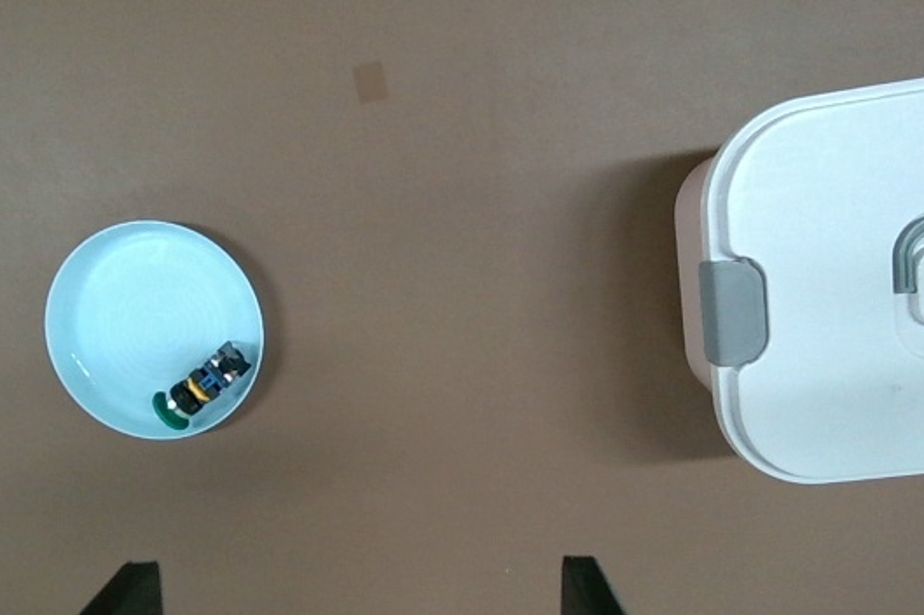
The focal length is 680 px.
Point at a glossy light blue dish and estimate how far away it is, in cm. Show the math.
Position in the image: (145, 299)
Edges: (46, 331), (262, 331)
Size in pixels = 262 − 46 = 216 px
True size ≈ 18.5 cm
Distance from the camera = focal length × true size ÷ size in pixels = 680 × 18.5 ÷ 216 = 58.2 cm
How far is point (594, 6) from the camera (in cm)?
52.3
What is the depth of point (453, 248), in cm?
55.6
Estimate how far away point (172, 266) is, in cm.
56.6
